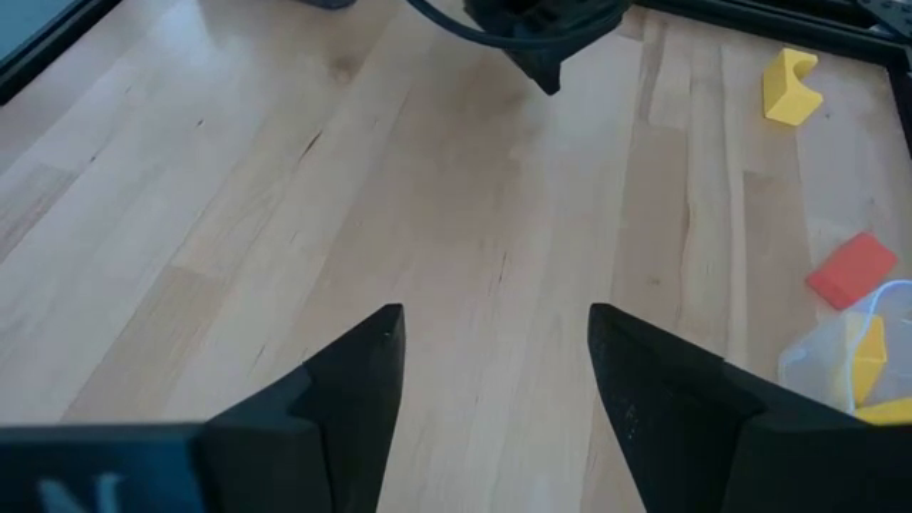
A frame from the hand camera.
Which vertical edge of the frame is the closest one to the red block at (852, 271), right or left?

right

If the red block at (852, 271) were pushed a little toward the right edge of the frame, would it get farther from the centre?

yes

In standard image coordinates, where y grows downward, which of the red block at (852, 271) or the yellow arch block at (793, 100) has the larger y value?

the red block

